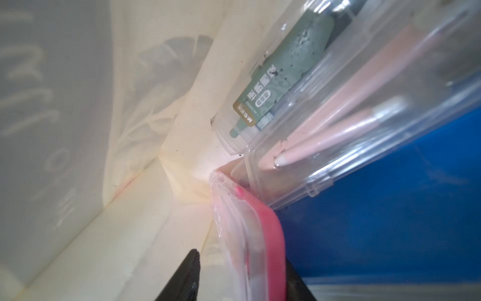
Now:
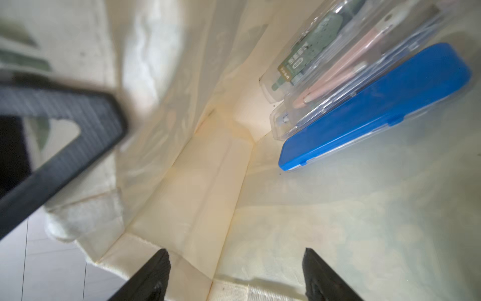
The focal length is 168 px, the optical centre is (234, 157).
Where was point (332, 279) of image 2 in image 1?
on the gripper
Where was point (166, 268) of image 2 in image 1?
on the gripper
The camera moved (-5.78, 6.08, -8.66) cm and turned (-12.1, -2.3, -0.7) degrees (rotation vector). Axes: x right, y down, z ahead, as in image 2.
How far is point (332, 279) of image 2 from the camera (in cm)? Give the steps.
In image 1: it moves with the camera, so can't triangulate
Depth by eye: about 6.9 cm
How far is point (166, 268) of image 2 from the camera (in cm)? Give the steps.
In image 1: it moves with the camera, so can't triangulate
Depth by eye: about 9.0 cm
